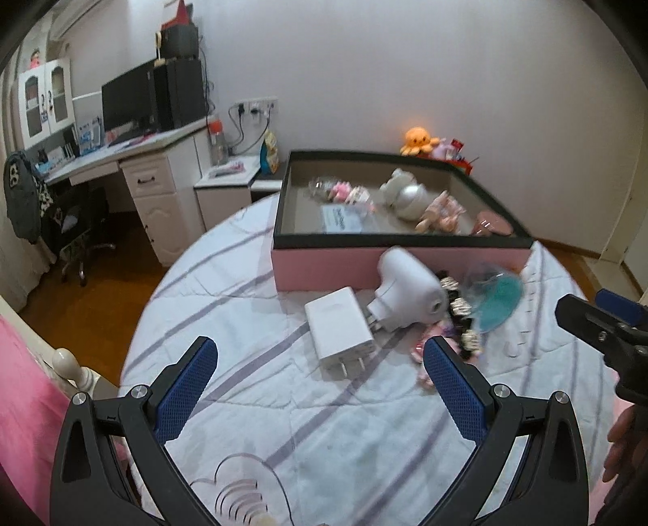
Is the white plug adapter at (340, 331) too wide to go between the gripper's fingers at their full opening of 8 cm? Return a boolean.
false
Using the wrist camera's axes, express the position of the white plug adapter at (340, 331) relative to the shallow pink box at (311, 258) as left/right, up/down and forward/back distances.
2 cm to the right, then 5 cm down, then 3 cm back
